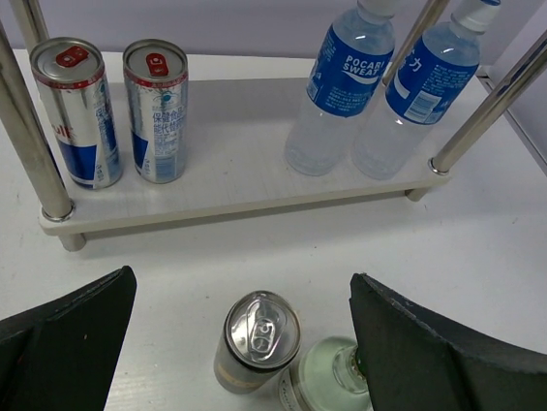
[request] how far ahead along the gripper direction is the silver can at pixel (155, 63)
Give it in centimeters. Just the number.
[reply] 21.3
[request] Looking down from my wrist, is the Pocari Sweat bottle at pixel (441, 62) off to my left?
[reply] No.
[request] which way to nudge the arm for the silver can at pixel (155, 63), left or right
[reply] left
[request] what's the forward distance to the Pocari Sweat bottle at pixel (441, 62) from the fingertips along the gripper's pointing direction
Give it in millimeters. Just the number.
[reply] 252
